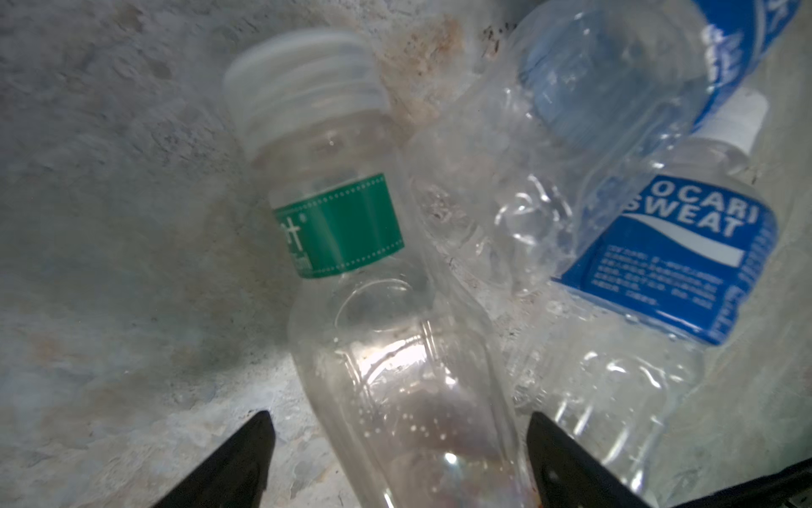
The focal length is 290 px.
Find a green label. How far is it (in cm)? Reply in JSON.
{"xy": [339, 226], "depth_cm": 6.8}
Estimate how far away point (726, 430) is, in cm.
24.9
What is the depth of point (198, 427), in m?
0.115
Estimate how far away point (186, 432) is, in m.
0.114
